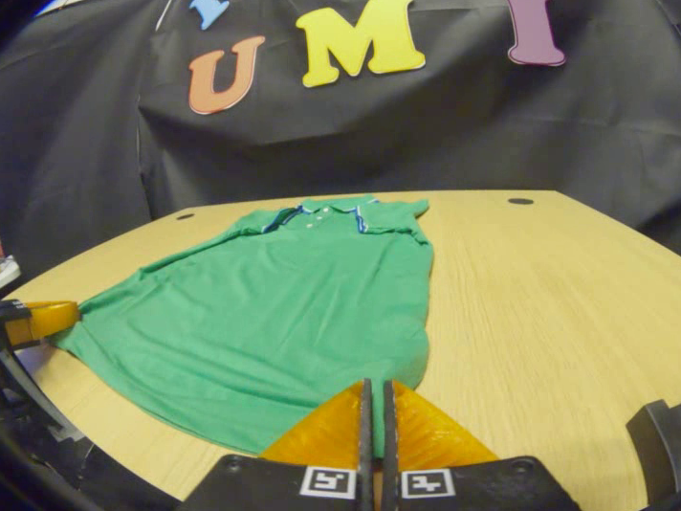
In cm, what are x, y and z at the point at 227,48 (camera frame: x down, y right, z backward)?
(-78.4, -42.0, -75.3)

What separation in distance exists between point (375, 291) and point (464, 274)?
9.2cm

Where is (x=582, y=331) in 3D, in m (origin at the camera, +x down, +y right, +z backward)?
(0.064, 0.173, -0.163)

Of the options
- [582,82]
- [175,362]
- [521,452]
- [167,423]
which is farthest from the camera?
[582,82]

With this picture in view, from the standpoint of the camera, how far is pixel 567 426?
10.0 cm

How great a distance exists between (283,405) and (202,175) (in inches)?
39.02

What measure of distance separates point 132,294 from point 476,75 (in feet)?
2.716

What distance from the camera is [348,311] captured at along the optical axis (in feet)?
0.827

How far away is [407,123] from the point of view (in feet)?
2.231

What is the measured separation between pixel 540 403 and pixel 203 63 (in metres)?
1.247

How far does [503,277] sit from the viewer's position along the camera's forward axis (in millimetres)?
262

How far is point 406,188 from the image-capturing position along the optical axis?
764 mm

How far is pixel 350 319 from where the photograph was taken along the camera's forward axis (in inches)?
9.48

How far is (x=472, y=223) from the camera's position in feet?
1.445

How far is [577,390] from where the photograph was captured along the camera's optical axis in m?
0.119

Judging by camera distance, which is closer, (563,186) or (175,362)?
(175,362)

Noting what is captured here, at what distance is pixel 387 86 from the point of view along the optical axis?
650 millimetres

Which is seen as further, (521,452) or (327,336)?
(327,336)

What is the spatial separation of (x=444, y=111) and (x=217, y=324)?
27.49 inches

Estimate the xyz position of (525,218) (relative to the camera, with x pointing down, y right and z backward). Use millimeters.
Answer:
(-70, 301, -432)

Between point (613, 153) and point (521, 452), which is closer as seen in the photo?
point (521, 452)

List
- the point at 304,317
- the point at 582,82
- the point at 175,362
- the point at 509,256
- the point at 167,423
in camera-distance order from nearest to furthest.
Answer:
the point at 167,423, the point at 175,362, the point at 304,317, the point at 509,256, the point at 582,82

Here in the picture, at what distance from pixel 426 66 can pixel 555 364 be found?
752 millimetres
